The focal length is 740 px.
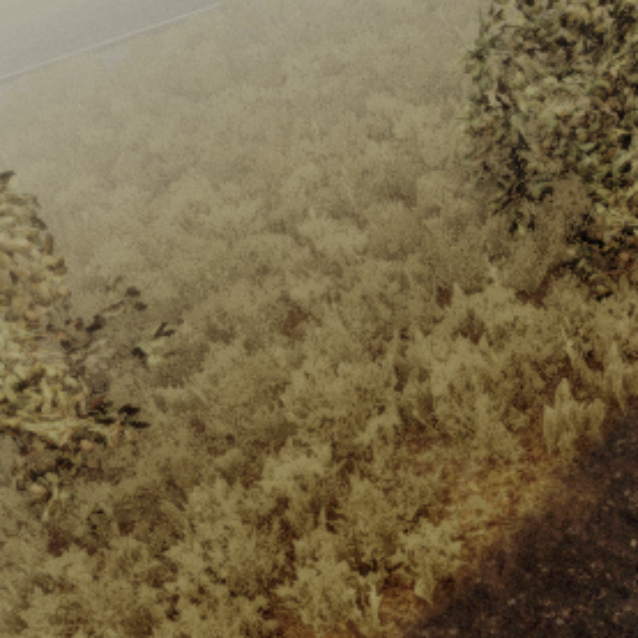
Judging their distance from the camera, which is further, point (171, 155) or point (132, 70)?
point (132, 70)

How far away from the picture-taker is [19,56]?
20.2 meters

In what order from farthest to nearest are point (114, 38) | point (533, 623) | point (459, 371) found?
point (114, 38) > point (459, 371) > point (533, 623)

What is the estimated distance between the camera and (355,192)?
8054mm

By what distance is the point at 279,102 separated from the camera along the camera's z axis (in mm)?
11670

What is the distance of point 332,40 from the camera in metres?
12.6

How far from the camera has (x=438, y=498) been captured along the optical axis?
15.8 ft

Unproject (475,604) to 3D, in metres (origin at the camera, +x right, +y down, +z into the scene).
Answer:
(0.92, 1.68, 4.11)

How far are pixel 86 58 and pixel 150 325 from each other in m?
13.3

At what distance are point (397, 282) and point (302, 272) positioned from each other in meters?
1.51

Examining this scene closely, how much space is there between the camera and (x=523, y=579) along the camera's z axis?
414 cm

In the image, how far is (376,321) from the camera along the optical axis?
6385mm

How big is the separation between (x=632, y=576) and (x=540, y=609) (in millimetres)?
554

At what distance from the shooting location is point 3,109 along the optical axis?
15.6m

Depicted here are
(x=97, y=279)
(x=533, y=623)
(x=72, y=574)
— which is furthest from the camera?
(x=97, y=279)

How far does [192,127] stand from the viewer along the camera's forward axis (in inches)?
462

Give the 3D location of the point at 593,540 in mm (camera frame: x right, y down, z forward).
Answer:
(1649, 1331, 4184)

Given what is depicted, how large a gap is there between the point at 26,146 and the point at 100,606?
10187 mm

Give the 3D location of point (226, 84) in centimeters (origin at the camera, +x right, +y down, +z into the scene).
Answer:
(-144, -376, 1266)

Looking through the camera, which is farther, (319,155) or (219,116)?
(219,116)

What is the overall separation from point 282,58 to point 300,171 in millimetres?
4938

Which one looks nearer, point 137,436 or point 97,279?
point 137,436

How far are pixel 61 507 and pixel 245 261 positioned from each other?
2953 millimetres
